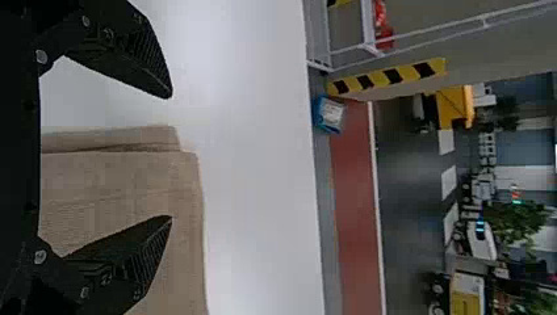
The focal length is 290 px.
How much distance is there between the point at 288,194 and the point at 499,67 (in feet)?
6.297

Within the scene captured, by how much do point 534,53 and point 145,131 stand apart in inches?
75.38

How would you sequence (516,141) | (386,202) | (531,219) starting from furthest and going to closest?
1. (516,141)
2. (531,219)
3. (386,202)

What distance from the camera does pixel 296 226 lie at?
0.436 metres

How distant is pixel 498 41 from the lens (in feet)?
4.869

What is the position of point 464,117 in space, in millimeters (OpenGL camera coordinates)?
(2498, 523, -3796)

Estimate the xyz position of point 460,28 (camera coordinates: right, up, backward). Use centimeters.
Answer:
(100.2, 70.8, -155.3)

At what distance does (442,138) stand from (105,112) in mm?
6869

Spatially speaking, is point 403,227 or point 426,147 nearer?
point 403,227

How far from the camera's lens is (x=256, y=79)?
385mm

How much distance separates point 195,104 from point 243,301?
0.803 feet

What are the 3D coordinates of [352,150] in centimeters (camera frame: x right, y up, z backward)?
(66.6, 5.4, -256.1)

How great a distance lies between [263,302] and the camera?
376 millimetres

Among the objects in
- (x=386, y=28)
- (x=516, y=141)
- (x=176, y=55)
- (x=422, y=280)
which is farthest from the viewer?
(x=516, y=141)

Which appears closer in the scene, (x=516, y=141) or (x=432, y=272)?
(x=432, y=272)

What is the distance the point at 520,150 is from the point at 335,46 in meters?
14.075

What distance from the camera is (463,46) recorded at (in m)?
1.582

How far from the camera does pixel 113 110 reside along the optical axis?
0.247 meters

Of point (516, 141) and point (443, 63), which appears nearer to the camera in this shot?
point (443, 63)

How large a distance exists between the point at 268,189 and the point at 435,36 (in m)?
1.708

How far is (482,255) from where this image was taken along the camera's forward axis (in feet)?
18.363

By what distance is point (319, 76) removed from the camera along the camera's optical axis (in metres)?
2.097

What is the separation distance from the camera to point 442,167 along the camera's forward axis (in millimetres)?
5900
